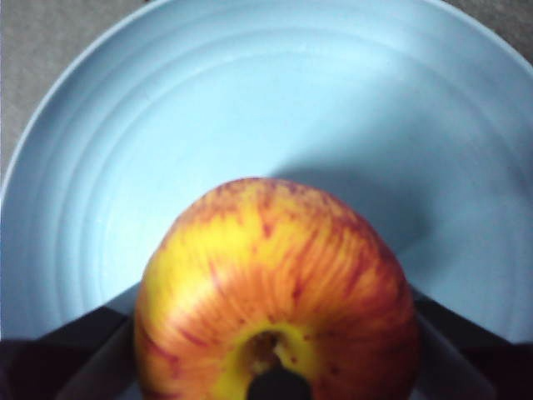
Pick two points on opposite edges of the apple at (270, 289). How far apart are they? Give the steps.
Physical size ≈ 6.6 cm
Opposite edges: (140, 289), (408, 289)
Apparent size = 408 - 140 = 268 px
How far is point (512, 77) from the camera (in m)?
0.12
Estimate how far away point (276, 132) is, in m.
0.14
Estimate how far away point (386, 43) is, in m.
0.12
